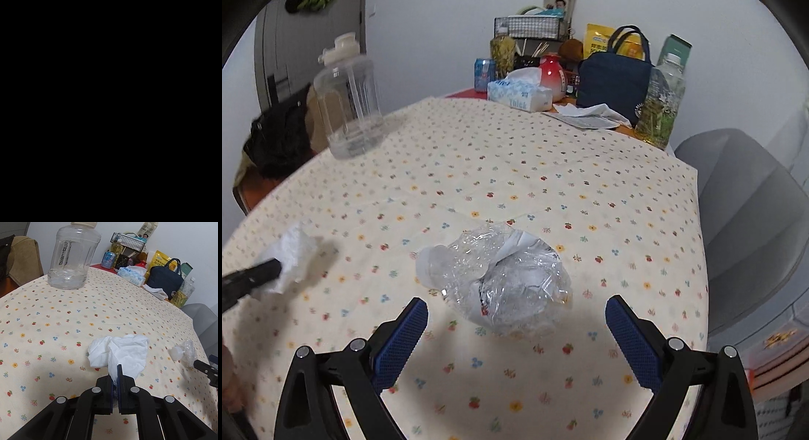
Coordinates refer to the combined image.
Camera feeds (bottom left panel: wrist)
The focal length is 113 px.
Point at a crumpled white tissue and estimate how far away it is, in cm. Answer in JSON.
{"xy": [123, 350], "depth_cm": 13.6}
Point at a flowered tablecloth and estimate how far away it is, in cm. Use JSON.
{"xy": [41, 325], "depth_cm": 15.8}
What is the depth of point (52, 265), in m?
0.216
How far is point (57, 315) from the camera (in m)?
0.187
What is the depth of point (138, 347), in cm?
13.9
